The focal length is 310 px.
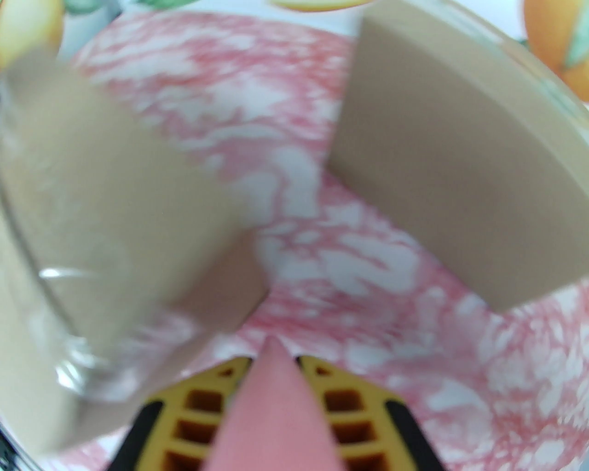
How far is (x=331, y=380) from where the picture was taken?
71 mm

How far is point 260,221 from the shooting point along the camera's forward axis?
0.876 ft

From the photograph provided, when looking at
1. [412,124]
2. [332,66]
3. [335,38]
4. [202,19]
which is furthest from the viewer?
[202,19]

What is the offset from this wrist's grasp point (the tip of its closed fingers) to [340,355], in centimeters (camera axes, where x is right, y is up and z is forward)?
(4.8, -5.7, 13.0)

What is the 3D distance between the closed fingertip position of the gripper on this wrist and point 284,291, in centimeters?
15.3

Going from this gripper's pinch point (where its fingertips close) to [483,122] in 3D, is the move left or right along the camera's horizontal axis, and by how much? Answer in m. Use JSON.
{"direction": "right", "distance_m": 0.107}

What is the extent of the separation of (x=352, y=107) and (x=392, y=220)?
11.2cm

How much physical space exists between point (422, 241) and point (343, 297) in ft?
0.279

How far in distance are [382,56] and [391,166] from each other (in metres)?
0.086

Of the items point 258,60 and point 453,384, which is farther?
point 258,60

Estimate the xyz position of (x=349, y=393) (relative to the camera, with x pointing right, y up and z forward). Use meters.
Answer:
(0.018, -0.042, 0.064)

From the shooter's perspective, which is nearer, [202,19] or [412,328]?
[412,328]

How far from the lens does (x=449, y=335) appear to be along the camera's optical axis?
0.726 ft

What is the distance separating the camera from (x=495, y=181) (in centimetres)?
14.4

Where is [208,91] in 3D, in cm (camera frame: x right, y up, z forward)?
(-8.1, 15.6, 33.7)

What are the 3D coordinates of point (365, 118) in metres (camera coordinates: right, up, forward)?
(0.061, 0.071, 0.195)

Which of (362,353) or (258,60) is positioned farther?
(258,60)

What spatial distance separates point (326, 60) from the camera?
0.360 m

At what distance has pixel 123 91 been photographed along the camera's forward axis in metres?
0.348

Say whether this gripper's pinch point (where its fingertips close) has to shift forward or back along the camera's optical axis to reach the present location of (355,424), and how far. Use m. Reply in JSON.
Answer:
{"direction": "back", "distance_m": 0.038}

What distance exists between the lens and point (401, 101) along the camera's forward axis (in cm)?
16.1

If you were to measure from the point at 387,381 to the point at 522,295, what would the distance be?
0.136m

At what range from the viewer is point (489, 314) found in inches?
8.88

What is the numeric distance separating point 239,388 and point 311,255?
0.630 ft

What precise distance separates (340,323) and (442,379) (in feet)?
0.364

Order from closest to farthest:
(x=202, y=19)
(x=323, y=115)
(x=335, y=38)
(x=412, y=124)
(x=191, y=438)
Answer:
(x=191, y=438) < (x=412, y=124) < (x=323, y=115) < (x=335, y=38) < (x=202, y=19)

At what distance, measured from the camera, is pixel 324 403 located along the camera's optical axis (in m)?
0.066
